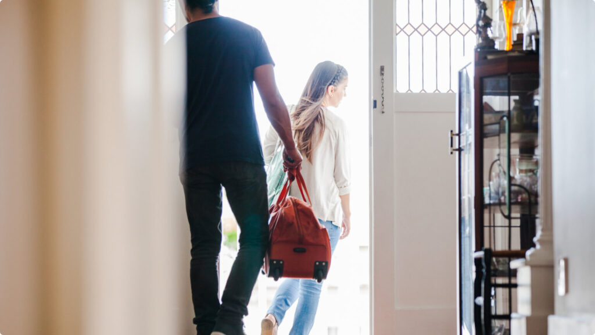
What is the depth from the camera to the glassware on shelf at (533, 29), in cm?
584.8
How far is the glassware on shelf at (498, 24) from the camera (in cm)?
597.5
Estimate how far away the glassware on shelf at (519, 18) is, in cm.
603.0
